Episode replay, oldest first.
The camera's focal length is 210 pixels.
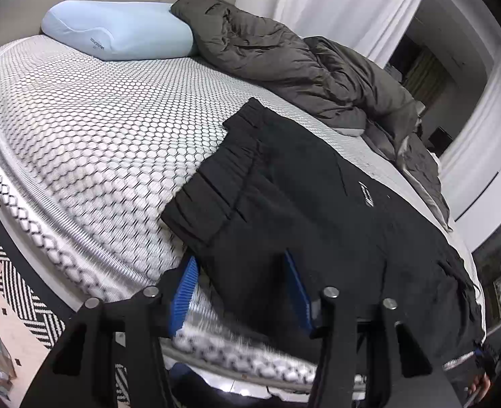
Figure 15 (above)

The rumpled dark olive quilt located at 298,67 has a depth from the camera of 61 cm.
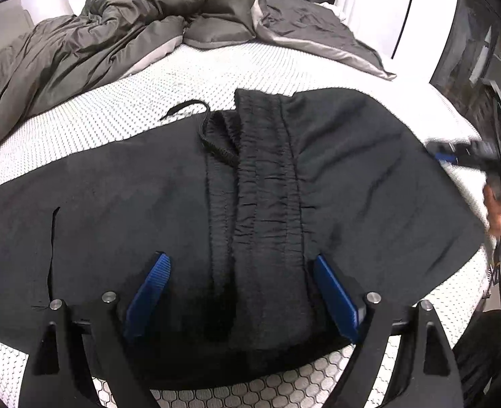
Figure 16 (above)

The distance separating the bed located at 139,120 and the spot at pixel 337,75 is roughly 48 cm.
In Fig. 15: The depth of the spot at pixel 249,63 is 60 cm.
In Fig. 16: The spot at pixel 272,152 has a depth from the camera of 16 cm.
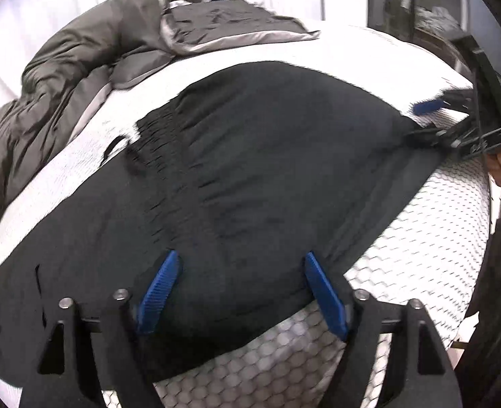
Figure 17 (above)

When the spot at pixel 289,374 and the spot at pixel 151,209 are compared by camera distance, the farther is the spot at pixel 151,209.
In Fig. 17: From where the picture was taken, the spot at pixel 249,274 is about 13 cm away.
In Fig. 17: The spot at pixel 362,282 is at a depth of 12 cm.
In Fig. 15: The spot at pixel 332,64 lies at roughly 77 cm from the camera.
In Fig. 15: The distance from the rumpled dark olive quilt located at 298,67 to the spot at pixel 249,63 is 17 cm.
